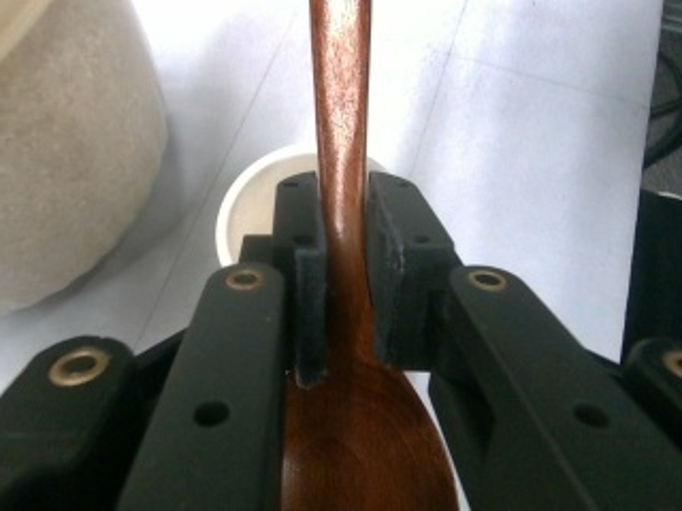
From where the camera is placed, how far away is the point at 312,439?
95 mm

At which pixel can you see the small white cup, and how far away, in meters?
(263, 196), 0.159 meters

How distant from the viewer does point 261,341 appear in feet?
0.22

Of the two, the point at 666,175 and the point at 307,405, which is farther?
the point at 666,175

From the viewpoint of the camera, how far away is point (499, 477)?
0.06m

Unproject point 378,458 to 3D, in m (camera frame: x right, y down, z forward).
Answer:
(0.007, 0.040, 0.092)

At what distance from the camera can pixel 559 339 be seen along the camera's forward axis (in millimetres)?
69

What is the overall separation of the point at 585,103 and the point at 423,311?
8.71 inches

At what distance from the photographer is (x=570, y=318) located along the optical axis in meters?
0.21

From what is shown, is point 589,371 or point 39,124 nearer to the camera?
point 589,371

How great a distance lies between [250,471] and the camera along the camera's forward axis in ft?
0.15

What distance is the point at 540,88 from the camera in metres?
0.26

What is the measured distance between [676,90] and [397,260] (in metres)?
1.23

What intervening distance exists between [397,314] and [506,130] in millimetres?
190

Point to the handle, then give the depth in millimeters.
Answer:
(339, 96), 97 millimeters

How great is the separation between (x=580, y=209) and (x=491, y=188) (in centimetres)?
4.4

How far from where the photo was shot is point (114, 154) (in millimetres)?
162

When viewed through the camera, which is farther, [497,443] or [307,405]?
[307,405]

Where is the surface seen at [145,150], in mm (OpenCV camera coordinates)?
(-81, -44, 185)
